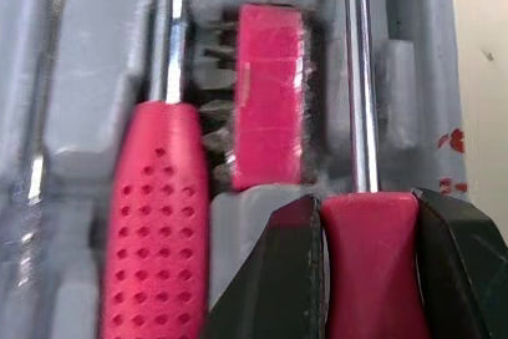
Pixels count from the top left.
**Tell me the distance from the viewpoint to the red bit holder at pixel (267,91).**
118 mm

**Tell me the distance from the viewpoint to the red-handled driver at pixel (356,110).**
108 mm

